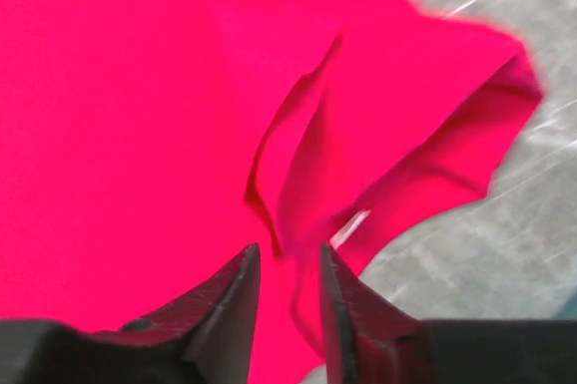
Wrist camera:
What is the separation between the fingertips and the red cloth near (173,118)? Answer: Roughly 15.6 cm.
